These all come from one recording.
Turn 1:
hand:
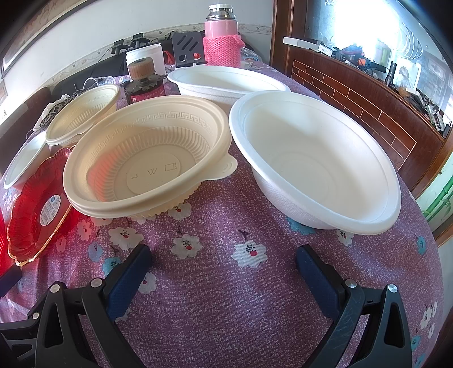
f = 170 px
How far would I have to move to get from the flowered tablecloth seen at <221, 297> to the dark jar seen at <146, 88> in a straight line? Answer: The 3D distance between the flowered tablecloth seen at <221, 297> and the dark jar seen at <146, 88> comes to 188 mm.
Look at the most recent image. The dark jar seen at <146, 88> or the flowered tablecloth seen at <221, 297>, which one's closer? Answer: Of the flowered tablecloth seen at <221, 297> and the dark jar seen at <146, 88>, nearest the camera position is the flowered tablecloth.
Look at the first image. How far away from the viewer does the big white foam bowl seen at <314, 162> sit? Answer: The camera is separated from the big white foam bowl seen at <314, 162> by 151 mm.
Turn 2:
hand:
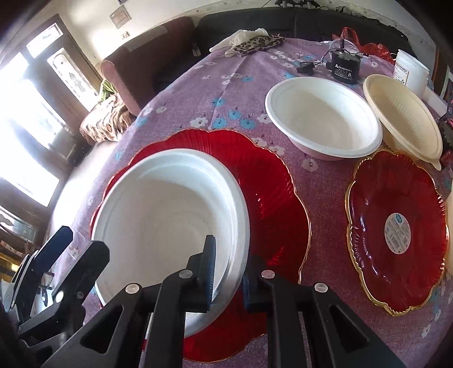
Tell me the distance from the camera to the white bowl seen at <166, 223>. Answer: The depth of the white bowl seen at <166, 223> is 160 mm.
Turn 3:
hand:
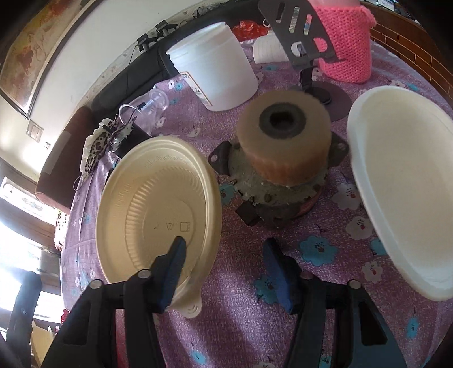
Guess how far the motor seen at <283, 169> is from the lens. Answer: Measured from the camera, the motor seen at <283, 169> is 52 mm away.
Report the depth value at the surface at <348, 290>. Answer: The camera sees the surface at <348, 290> at a depth of 58 mm.
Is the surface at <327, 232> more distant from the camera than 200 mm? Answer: nope
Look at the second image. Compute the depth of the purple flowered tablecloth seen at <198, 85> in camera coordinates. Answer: The camera sees the purple flowered tablecloth seen at <198, 85> at a depth of 295 mm.
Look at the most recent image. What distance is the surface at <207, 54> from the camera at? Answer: The distance from the camera to the surface at <207, 54> is 138 mm.
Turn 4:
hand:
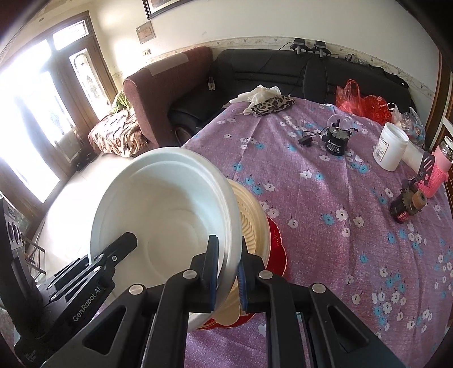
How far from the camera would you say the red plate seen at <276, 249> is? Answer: From the viewpoint of this photo, the red plate seen at <276, 249> is 220 mm away.
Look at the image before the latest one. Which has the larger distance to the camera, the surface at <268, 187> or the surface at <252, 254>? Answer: Between the surface at <268, 187> and the surface at <252, 254>, the one lying at greater depth is the surface at <252, 254>.
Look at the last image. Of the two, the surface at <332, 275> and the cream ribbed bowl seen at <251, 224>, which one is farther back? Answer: Comparing the cream ribbed bowl seen at <251, 224> and the surface at <332, 275>, the more distant object is the surface at <332, 275>.
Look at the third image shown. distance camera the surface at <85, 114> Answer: The range from the camera to the surface at <85, 114> is 1147 mm.
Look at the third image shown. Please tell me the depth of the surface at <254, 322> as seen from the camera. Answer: Relative to the camera, the surface at <254, 322> sits at a depth of 101 mm.
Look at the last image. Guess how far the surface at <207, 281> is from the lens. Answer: Seen from the camera, the surface at <207, 281> lies at a depth of 74 mm.
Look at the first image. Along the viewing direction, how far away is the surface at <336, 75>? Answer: The surface at <336, 75> appears at a camera distance of 588 mm.
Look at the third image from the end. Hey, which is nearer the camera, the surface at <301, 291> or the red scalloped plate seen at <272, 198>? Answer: Comparing the surface at <301, 291> with the red scalloped plate seen at <272, 198>, the nearer to the camera is the surface at <301, 291>.
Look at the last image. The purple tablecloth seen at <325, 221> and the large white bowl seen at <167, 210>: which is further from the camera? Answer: Of the purple tablecloth seen at <325, 221> and the large white bowl seen at <167, 210>, the one farther from the camera is the purple tablecloth.
